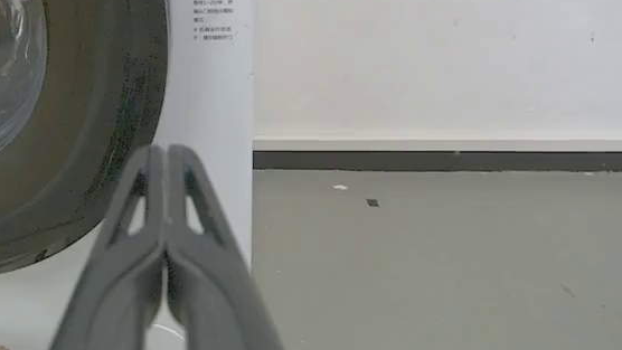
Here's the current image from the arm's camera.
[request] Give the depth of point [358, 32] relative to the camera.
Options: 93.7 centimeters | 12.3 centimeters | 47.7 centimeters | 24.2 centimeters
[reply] 93.7 centimeters
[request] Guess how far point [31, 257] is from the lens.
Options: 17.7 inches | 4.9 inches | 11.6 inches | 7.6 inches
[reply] 17.7 inches
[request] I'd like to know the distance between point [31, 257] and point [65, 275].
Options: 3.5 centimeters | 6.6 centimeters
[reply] 6.6 centimeters
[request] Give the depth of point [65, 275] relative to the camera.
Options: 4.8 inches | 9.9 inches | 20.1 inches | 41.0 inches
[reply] 20.1 inches
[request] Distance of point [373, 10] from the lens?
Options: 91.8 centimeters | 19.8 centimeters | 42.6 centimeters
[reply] 91.8 centimeters
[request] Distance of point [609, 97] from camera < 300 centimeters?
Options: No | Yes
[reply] Yes
